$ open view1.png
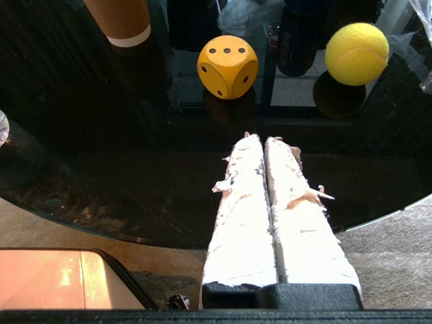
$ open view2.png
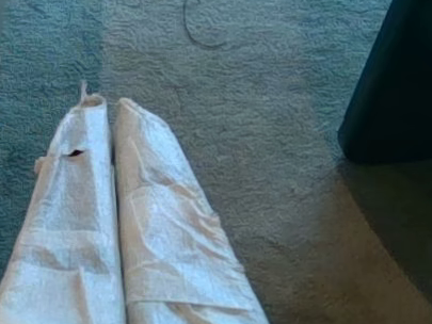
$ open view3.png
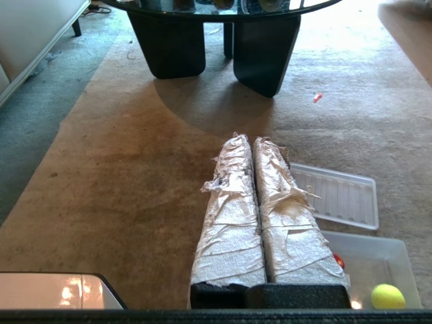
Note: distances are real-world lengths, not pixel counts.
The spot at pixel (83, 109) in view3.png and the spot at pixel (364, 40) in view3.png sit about fifty-eight inches from each other.
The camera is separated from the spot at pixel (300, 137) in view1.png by twelve inches.
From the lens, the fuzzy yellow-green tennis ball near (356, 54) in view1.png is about eleven inches away.
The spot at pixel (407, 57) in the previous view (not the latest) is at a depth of twenty-eight inches.
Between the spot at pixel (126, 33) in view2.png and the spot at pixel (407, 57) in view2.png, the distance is fifteen inches.
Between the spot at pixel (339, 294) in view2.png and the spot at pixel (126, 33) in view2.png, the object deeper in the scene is the spot at pixel (126, 33) in view2.png.
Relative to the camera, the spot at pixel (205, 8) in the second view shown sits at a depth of thirty-nine inches.
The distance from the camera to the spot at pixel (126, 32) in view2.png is thirty-seven inches.
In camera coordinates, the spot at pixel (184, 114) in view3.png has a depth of forty-five inches.
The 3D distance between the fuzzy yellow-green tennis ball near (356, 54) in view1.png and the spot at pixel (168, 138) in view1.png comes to nine inches.
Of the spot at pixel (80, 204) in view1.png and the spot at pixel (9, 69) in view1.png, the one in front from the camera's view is the spot at pixel (80, 204) in view1.png.
